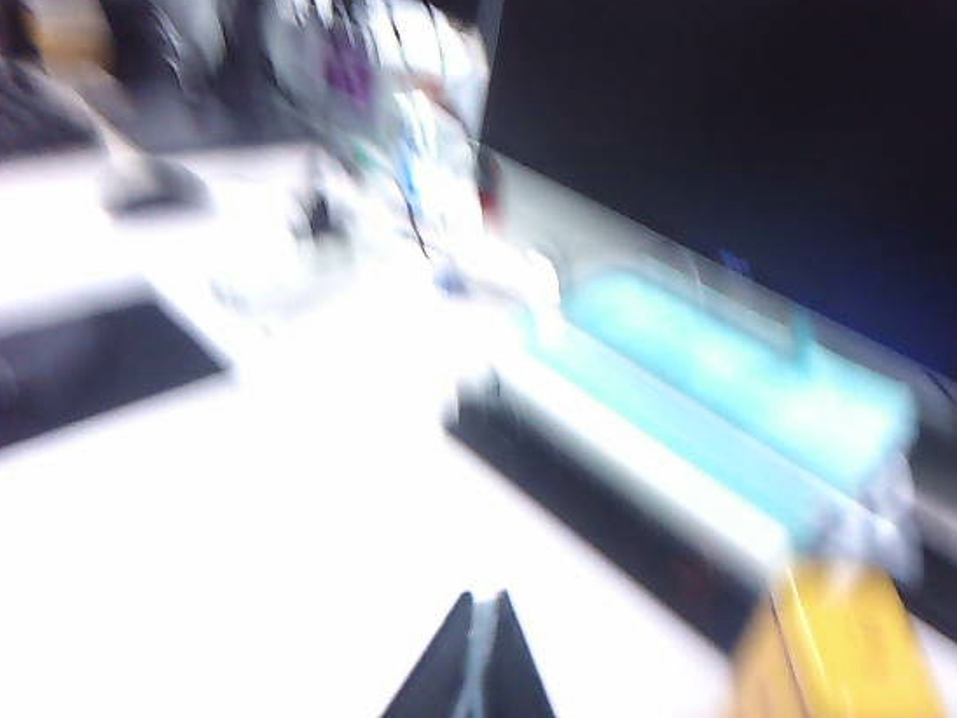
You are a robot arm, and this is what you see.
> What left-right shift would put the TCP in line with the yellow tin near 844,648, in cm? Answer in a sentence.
Relative to the jaws, the side-to-side position of the yellow tin near 844,648 is 13.1 centimeters to the right.
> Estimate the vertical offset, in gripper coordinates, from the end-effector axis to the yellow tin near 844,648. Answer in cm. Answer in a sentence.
For the arm to point straight at the yellow tin near 844,648, its up/down shift in the end effector's frame is 23.2 centimeters down.
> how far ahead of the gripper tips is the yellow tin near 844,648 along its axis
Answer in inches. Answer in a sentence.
To be level with the yellow tin near 844,648, the gripper must still advance 6.2 inches.
